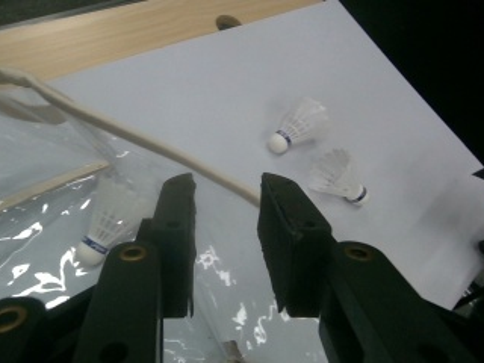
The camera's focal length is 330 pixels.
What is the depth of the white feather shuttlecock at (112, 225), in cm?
33.4
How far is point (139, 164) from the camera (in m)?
0.37
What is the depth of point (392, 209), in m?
0.46
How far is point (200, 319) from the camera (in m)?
0.33
